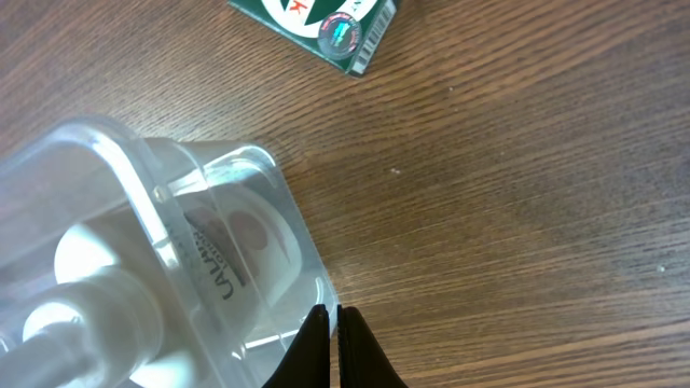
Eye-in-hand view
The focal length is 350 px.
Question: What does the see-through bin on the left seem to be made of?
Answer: It seems to be made of clear plastic.

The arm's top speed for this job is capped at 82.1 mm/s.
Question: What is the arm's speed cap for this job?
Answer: 82.1 mm/s

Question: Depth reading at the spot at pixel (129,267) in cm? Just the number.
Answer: 9.7

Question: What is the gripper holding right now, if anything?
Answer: Nothing that can be seen

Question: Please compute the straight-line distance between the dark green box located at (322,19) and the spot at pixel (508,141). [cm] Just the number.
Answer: 9.4

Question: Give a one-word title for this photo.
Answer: Tabletop

